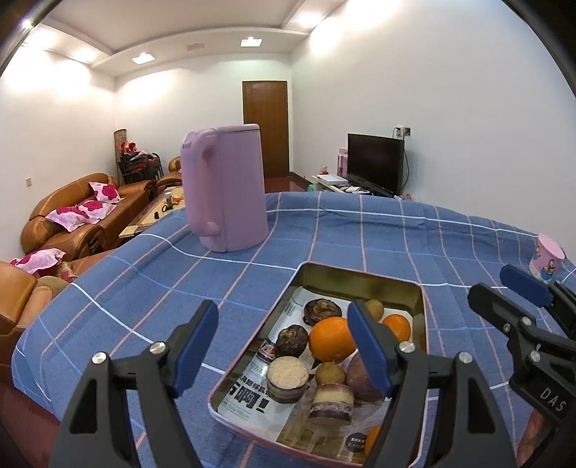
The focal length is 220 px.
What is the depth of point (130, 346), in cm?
18.8
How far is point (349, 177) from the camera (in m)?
2.114
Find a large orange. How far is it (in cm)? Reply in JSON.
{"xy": [331, 343], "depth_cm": 17.0}
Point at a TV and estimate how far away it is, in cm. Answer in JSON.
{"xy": [374, 167], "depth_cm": 168.8}
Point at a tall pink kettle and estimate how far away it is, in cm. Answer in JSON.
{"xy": [223, 191], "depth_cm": 33.5}
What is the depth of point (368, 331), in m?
0.080
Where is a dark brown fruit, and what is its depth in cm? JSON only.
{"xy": [292, 336], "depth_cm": 18.0}
